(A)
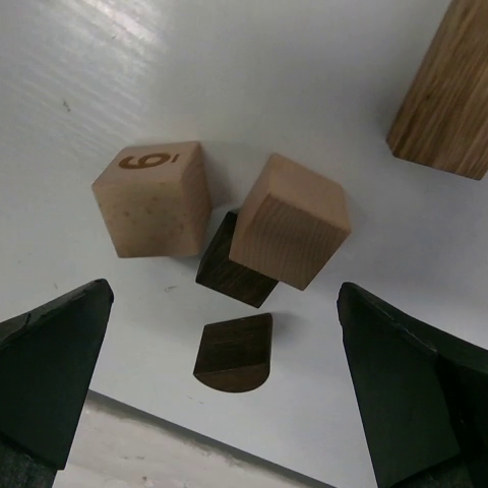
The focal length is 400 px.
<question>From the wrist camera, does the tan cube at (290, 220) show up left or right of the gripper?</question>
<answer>right</answer>
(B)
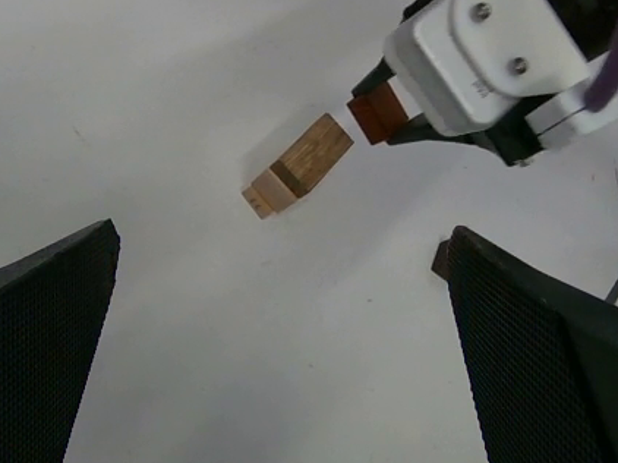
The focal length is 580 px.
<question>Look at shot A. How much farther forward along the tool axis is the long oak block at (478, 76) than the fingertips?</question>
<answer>0.023 m</answer>
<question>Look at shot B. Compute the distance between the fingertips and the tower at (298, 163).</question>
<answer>0.234 m</answer>
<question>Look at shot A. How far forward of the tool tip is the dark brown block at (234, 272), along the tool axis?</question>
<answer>0.011 m</answer>
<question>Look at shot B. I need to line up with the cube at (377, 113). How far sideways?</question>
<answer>right 0.047 m</answer>
